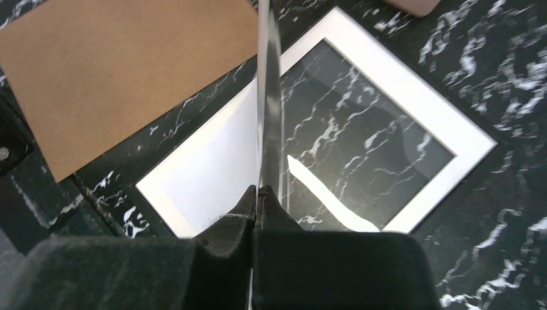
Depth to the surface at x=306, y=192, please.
0.391 m
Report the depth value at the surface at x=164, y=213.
0.393 m
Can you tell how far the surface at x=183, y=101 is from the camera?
0.431 m
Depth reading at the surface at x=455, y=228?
0.368 m
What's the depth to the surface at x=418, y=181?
0.381 m
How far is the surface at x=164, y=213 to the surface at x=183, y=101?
0.171 m
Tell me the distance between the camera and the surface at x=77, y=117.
0.438 m
